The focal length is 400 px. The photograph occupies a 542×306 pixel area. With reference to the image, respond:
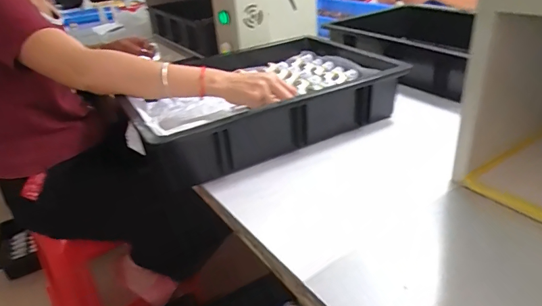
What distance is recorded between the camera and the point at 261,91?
62.1 centimetres

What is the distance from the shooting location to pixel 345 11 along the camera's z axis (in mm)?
1329

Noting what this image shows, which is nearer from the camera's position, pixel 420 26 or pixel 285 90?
pixel 285 90

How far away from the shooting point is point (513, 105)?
44.6 centimetres

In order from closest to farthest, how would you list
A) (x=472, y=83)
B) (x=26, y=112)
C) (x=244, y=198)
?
(x=472, y=83)
(x=244, y=198)
(x=26, y=112)

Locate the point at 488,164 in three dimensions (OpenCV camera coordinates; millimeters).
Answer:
(265, 14, 485)

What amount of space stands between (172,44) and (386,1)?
31.54 inches

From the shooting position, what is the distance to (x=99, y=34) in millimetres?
1569

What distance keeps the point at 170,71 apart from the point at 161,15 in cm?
69.1

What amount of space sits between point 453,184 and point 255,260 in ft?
2.099

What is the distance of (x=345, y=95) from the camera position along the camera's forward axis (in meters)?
0.616

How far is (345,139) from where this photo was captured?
0.649 metres

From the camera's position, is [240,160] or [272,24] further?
[272,24]

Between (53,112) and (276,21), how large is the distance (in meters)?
0.542

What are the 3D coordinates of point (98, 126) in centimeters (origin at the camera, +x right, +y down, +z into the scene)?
(-45.0, -7.0, 103.7)

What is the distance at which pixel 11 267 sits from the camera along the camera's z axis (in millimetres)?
1501

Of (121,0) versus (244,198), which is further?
(121,0)

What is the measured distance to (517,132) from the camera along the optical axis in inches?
17.97

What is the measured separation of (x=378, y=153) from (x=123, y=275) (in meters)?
0.838

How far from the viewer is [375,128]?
0.679 m

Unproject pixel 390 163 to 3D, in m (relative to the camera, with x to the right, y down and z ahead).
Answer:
(0.200, 0.018, 0.667)

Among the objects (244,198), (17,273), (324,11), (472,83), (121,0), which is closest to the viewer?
(472,83)

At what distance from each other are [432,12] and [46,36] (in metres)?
0.865
